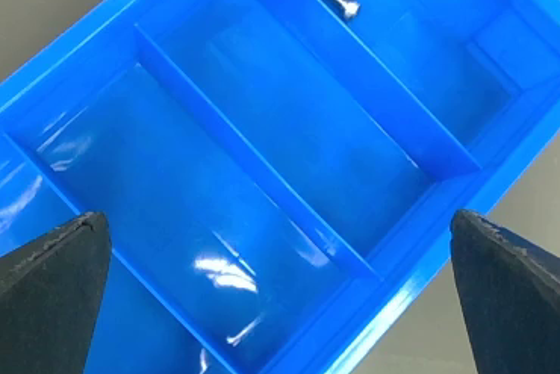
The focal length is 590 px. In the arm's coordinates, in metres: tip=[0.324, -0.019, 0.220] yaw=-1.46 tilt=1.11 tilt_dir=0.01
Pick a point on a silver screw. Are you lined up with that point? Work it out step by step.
Silver screw: at (348, 5)
Where the gripper would land if it went straight down: (216, 261)
Error right in the picture ≈ 0.079 m
Error up in the picture ≈ 0.159 m
Picture right, in the arm's axes = (cos(yaw), sin(yaw)) = (cos(-1.46), sin(-1.46)) = (0.111, -0.994)
Picture up, in the arm's axes = (-sin(yaw), cos(yaw)) = (0.994, 0.111)
Move = error right × picture right + error up × picture up = 0.079 × (0.111, -0.994) + 0.159 × (0.994, 0.111) = (0.167, -0.061) m
New position = tip + move = (0.324, -0.019) + (0.167, -0.061) = (0.491, -0.080) m
Distance to move = √(0.167² + (-0.061)²) = 0.178 m
Lined up (within 0.02 m)? 0.178 ≥ 0.02, so no
